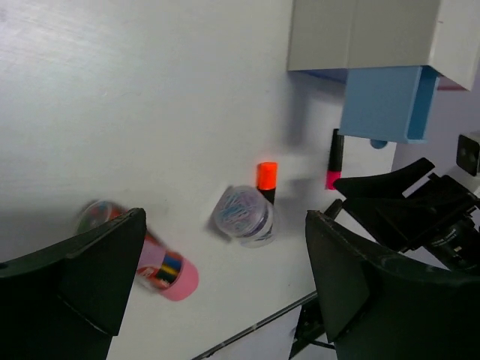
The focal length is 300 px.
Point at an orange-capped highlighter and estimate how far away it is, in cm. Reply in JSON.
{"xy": [267, 169], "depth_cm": 37.3}
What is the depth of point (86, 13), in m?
0.210
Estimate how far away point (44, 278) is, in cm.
7.2
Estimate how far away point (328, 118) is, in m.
0.475
